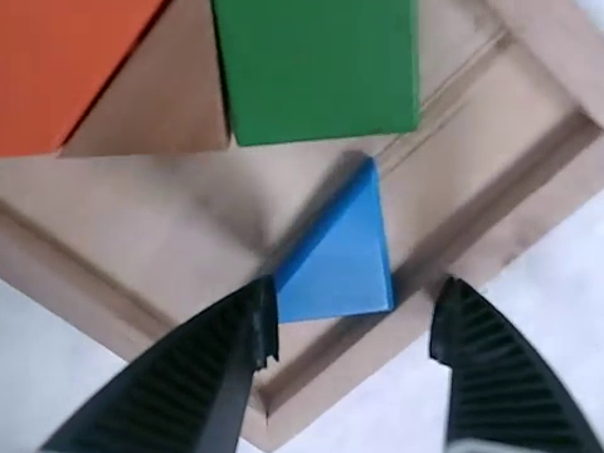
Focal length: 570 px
What depth does the camera see the surface at x=252, y=313 at?
It's about 0.113 meters away.
how far the surface at x=23, y=102 from the surface at x=320, y=369
Straight line: 0.087 meters.
Is the surface at x=79, y=425 nearer the camera than the surface at x=37, y=391, or is it the reverse?
The surface at x=79, y=425 is nearer the lens.
How far is the surface at x=430, y=434 from me, looking through this camera?
0.154 meters from the camera.
Which is closer: the surface at x=23, y=102, the surface at x=320, y=369?
The surface at x=23, y=102 is in front.
If I drew a straight line from the surface at x=430, y=434 to the surface at x=37, y=391, how long would it be?
The distance is about 0.105 meters.
